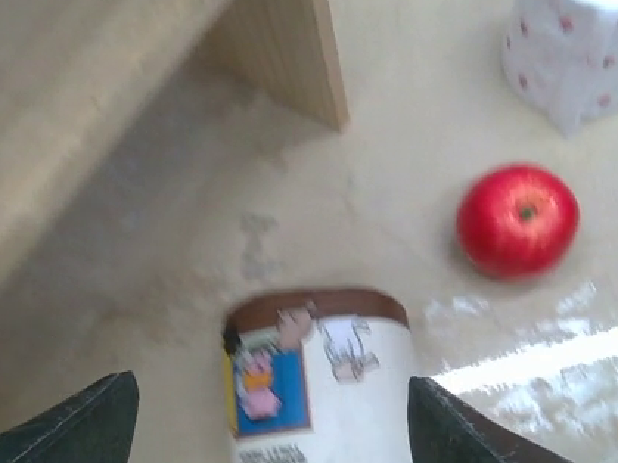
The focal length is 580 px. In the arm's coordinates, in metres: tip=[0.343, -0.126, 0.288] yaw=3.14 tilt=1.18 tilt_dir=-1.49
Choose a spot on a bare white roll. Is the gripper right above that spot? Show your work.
Bare white roll: pixel (595, 16)
Where the gripper would land: (345, 441)
Gap right in the picture ≈ 0.160 m
Gap up in the picture ≈ 0.244 m
Picture right, in the arm's axes = (cos(yaw), sin(yaw)) = (cos(3.14), sin(3.14)) = (-1.000, 0.002)
Picture up, in the arm's axes = (-sin(yaw), cos(yaw)) = (-0.002, -1.000)
Move = gap right × picture right + gap up × picture up = 0.160 × (-1.000, 0.002) + 0.244 × (-0.002, -1.000) = (-0.160, -0.244) m
Goal = tip + move = (0.343, -0.126) + (-0.160, -0.244) = (0.183, -0.370) m
Length of the move = √((-0.160)² + (-0.244)²) = 0.292 m
Lined up (within 0.02 m)? 0.292 ≥ 0.02, so no
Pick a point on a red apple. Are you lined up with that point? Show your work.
Red apple: pixel (519, 216)
Where the gripper would land: (345, 441)
Gap right in the picture ≈ 0.108 m
Gap up in the picture ≈ 0.135 m
Picture right, in the arm's axes = (cos(yaw), sin(yaw)) = (cos(3.14), sin(3.14)) = (-1.000, 0.002)
Picture up, in the arm's axes = (-sin(yaw), cos(yaw)) = (-0.002, -1.000)
Move = gap right × picture right + gap up × picture up = 0.108 × (-1.000, 0.002) + 0.135 × (-0.002, -1.000) = (-0.108, -0.135) m
Goal = tip + move = (0.343, -0.126) + (-0.108, -0.135) = (0.235, -0.261) m
Length of the move = √((-0.108)² + (-0.135)²) = 0.173 m
Lined up (within 0.02 m)? 0.173 ≥ 0.02, so no
